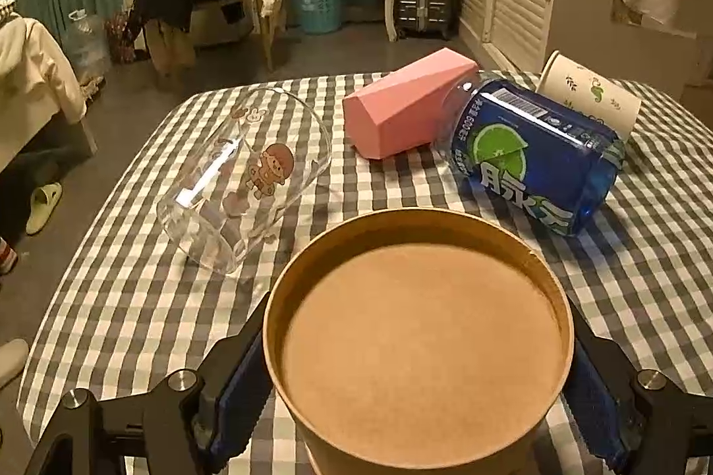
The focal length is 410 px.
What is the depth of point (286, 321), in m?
0.093
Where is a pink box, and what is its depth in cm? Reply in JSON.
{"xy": [393, 115], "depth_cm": 26.1}
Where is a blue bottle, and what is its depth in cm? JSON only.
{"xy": [532, 151], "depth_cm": 21.3}
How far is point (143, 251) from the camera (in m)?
0.207
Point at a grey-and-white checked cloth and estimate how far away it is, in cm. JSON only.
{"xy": [679, 270], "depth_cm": 20.7}
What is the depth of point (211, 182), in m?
0.180
